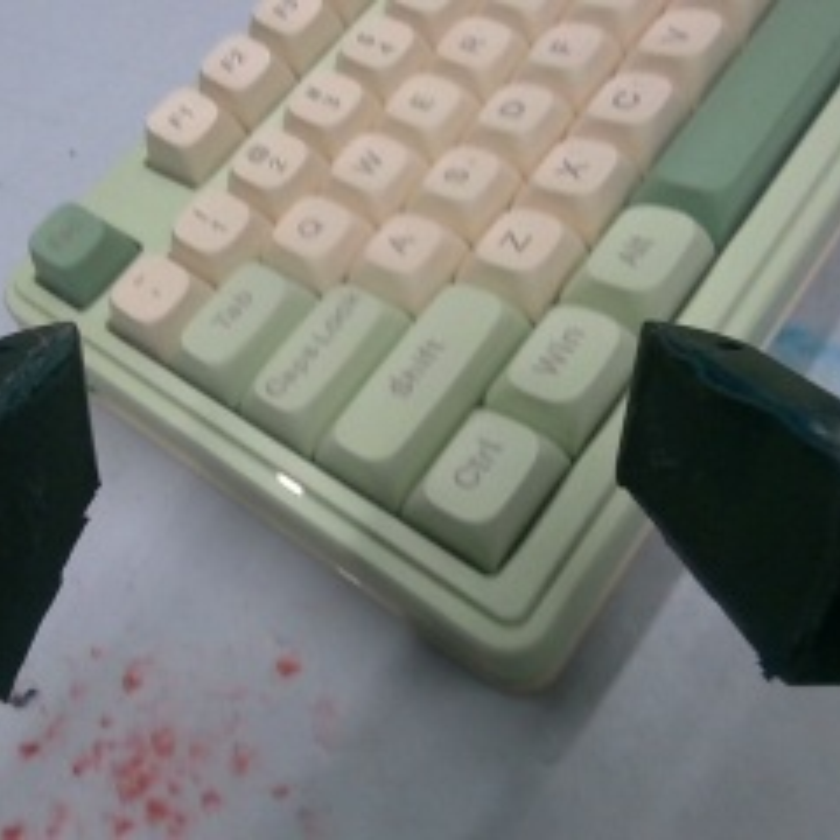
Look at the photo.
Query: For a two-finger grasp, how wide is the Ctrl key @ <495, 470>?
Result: About 0.016 meters
